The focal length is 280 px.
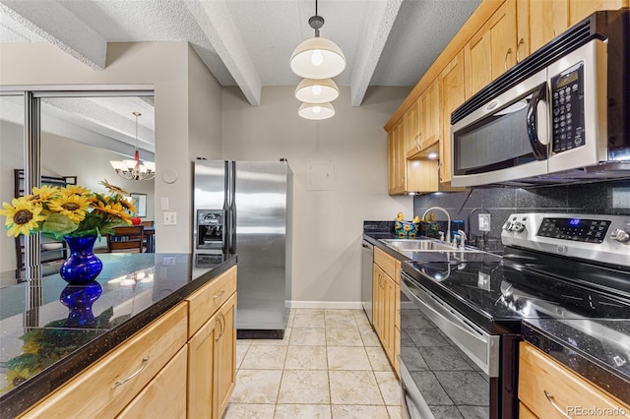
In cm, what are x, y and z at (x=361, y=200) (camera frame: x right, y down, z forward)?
(59, -12, 350)

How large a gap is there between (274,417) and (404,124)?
105 inches

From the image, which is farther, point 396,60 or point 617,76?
point 396,60

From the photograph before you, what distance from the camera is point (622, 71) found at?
30.6 inches

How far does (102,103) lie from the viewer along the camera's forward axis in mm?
3643

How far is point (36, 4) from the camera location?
6.33 feet

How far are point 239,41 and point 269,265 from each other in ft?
6.81

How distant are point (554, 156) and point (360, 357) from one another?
203 cm

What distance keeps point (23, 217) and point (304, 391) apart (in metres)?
1.79

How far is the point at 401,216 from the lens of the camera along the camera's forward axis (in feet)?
10.9

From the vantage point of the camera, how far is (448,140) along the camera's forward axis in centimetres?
193

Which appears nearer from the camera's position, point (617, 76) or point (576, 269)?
point (617, 76)

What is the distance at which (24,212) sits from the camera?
2.90 feet

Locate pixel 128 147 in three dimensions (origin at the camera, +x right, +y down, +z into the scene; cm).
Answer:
(-377, -126, 559)

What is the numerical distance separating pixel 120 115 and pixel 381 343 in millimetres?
4602

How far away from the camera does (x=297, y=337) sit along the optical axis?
2.68m

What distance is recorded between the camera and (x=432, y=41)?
2.47 metres

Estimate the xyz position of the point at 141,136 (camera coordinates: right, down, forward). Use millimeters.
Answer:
(-3065, -1294, 4879)

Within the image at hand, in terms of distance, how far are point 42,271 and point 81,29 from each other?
2.13m

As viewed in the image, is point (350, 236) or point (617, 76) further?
point (350, 236)

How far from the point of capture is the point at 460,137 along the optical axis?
1538 mm

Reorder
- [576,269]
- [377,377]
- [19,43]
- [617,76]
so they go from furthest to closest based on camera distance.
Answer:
[19,43] → [377,377] → [576,269] → [617,76]

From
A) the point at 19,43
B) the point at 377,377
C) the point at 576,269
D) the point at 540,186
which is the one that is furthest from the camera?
the point at 19,43
